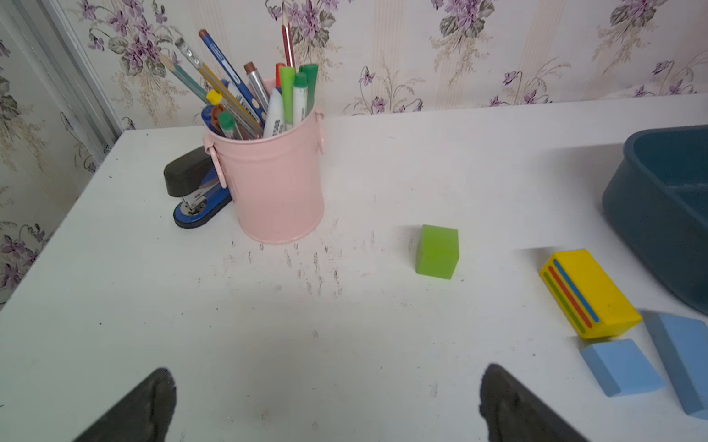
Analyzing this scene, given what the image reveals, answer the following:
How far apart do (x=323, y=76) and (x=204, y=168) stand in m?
0.22

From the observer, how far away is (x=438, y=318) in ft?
0.84

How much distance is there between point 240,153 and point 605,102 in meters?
0.53

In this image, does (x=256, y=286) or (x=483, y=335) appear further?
(x=256, y=286)

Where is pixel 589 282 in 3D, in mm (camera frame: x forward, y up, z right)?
(246, -42, 172)

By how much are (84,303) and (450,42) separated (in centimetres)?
49.8

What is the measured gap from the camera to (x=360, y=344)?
241 millimetres

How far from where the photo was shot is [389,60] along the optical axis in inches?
16.75

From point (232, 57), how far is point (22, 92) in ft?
0.80

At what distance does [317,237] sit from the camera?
30.5 centimetres

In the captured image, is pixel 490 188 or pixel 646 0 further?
pixel 646 0

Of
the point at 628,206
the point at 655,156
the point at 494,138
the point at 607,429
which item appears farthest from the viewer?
the point at 494,138

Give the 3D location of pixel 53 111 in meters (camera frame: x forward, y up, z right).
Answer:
(0.364, 0.133, -0.392)

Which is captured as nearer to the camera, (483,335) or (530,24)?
(483,335)

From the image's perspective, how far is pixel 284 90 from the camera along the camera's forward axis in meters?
0.22

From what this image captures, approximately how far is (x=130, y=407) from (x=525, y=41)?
0.54 meters

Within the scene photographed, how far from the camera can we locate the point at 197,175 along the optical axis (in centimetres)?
28.9

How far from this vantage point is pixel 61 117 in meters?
0.38

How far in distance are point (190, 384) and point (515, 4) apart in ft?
1.73

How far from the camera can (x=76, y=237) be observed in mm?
297

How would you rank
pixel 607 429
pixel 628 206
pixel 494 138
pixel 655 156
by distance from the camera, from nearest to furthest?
pixel 607 429
pixel 628 206
pixel 655 156
pixel 494 138

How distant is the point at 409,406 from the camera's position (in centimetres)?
21.6

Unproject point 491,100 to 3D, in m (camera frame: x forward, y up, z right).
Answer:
(0.492, 0.176, 0.211)
